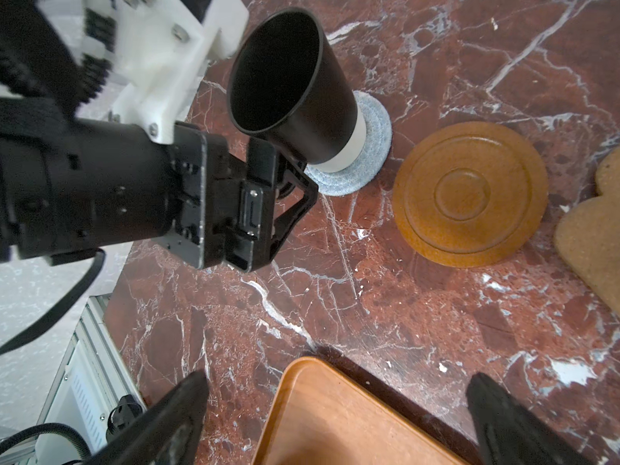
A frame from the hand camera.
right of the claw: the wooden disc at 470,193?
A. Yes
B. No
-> A
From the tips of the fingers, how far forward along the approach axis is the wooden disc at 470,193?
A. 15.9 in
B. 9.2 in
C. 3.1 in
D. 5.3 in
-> D
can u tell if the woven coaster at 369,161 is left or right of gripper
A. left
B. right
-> B
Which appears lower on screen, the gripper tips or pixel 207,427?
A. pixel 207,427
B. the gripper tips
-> A
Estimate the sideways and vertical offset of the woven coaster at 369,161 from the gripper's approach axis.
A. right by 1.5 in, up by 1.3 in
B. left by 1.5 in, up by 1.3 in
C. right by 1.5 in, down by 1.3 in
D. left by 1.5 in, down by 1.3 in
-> A
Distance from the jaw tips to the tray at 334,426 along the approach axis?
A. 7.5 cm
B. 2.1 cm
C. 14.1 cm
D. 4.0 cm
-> A
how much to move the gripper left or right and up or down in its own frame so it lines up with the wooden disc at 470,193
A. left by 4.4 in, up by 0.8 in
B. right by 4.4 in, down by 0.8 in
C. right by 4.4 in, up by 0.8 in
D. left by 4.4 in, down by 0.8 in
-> C
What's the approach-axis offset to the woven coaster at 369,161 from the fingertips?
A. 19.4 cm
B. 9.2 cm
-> A
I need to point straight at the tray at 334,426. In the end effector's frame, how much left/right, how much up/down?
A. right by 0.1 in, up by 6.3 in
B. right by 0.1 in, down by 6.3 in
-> B
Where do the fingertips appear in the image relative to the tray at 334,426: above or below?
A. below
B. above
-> B
